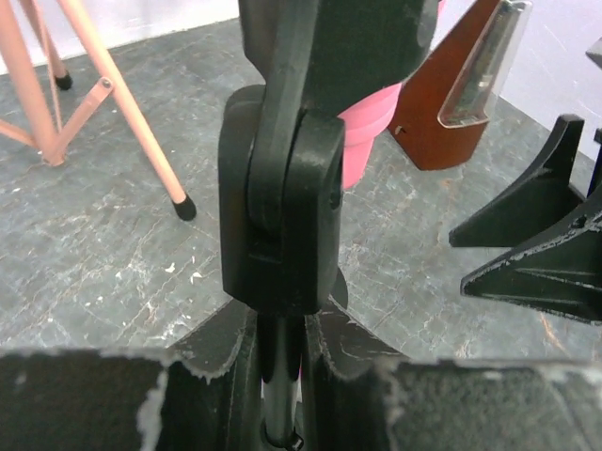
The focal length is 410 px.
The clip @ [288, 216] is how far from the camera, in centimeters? About 7.0 centimeters from the camera.
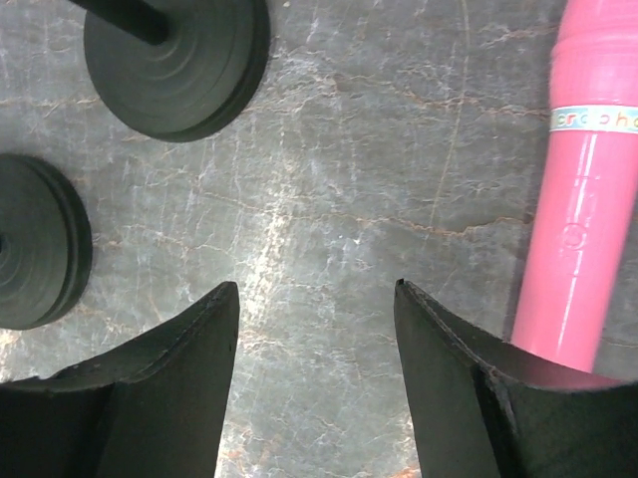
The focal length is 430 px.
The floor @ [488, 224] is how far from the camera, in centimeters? About 20.5 centimeters from the camera.
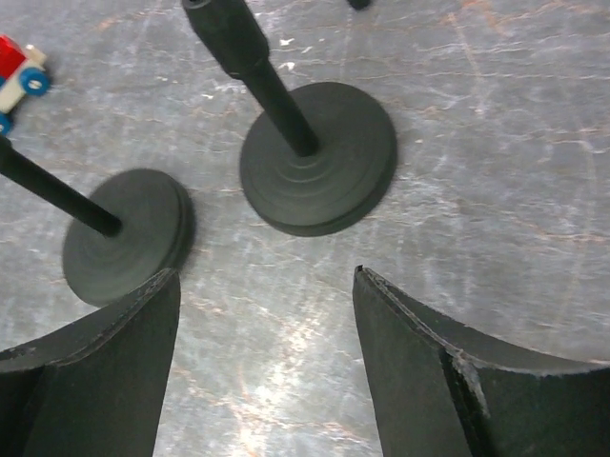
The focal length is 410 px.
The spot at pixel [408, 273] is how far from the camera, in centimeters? About 24.4 centimeters from the camera.
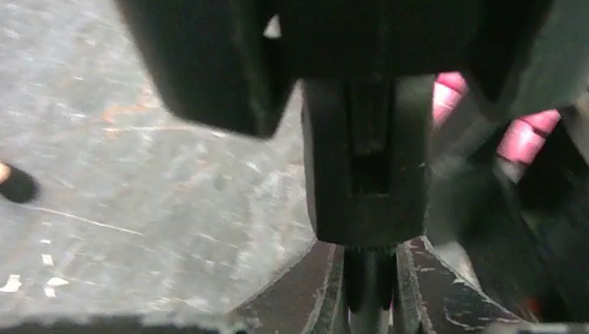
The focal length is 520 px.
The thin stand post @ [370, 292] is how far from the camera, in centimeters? About 11.2 centimeters from the camera.
